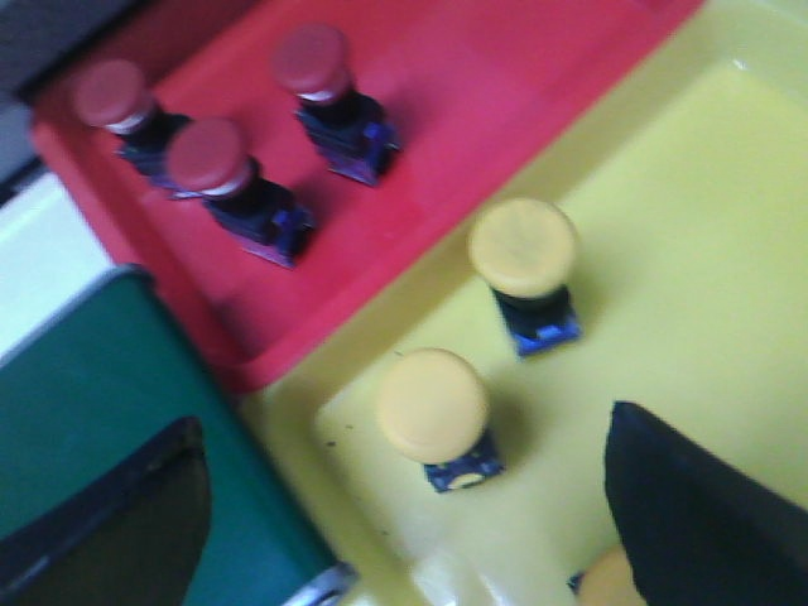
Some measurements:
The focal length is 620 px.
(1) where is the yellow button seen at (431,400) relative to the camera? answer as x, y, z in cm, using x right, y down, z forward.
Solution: (1.0, 3.7, 20.4)
